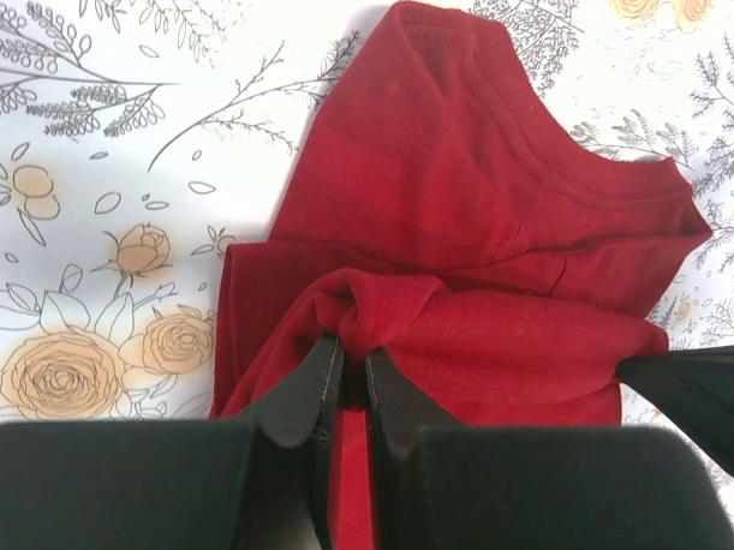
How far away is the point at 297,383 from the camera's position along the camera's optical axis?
0.318ft

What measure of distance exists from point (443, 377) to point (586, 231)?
11.0 centimetres

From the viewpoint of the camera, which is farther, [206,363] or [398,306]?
[206,363]

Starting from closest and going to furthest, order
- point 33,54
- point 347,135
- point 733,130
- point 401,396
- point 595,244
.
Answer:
1. point 401,396
2. point 33,54
3. point 347,135
4. point 595,244
5. point 733,130

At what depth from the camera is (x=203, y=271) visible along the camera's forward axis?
0.576 feet

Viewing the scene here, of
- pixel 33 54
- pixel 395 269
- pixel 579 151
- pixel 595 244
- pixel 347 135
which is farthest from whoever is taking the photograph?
pixel 595 244

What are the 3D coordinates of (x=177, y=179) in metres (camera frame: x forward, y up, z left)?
(0.161, 0.033, 0.065)

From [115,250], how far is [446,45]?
5.56 inches

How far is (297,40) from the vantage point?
0.16 m

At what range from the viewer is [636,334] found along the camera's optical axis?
268mm

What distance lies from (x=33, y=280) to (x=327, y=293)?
0.10 m

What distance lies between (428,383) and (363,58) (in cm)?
13.2

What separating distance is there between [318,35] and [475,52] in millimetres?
62

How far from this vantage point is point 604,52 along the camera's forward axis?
217 mm

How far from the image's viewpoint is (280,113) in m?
0.17

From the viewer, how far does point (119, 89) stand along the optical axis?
145mm

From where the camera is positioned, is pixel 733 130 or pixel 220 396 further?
pixel 733 130

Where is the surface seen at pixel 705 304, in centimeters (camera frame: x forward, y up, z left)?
(32.8, -2.0, -23.5)

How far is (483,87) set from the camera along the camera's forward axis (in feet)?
0.63

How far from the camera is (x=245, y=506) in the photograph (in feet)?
0.14

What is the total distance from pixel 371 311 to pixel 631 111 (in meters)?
0.19

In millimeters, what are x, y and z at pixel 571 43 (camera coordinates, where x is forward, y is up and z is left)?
(208, 101, -89)

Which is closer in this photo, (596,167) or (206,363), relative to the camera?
(206,363)
